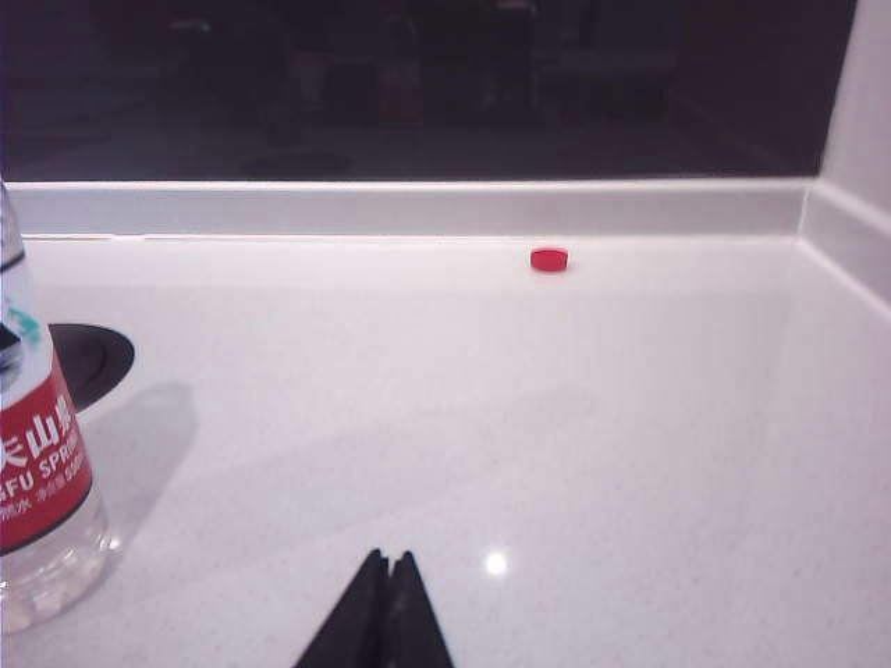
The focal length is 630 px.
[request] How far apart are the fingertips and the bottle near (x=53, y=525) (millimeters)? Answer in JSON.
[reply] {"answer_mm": 182}
